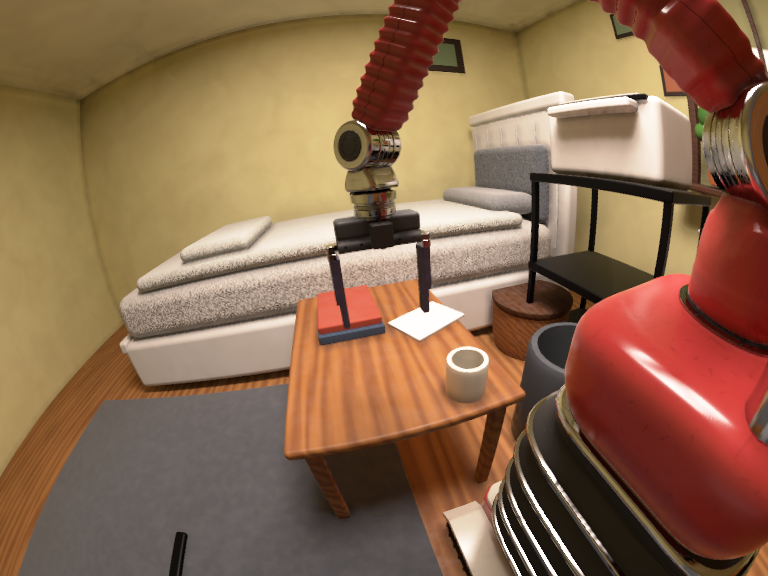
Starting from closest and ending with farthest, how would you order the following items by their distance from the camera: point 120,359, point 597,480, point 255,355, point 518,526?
1. point 597,480
2. point 518,526
3. point 255,355
4. point 120,359

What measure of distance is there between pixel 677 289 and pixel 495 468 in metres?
0.90

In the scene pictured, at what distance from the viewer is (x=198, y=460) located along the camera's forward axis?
3.001 ft

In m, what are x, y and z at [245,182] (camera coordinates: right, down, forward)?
(-1.210, -0.921, 2.235)

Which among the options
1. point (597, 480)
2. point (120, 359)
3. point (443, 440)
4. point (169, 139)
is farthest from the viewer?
point (169, 139)

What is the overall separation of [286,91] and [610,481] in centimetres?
285.3

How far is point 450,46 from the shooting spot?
6.893 ft

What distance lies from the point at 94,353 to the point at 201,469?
2.22 meters

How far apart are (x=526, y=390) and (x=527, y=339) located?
0.53m

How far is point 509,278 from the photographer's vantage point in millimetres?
1551

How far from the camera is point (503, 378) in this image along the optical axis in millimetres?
677

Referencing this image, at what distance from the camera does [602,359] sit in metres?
0.19

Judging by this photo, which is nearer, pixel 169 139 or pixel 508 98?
pixel 169 139

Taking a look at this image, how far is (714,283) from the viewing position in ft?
0.48

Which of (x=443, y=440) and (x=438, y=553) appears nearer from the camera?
(x=438, y=553)

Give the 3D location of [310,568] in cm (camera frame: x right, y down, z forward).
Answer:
(-21.6, 82.3, 55.2)

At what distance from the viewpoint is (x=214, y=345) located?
130.6cm

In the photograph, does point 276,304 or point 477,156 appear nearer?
point 276,304

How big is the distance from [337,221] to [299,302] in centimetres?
91.4

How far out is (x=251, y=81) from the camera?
6.254ft

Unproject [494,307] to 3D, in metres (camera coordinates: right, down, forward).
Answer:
(0.593, 0.105, 1.486)

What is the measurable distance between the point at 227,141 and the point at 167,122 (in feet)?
2.26

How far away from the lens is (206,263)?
122.2 cm
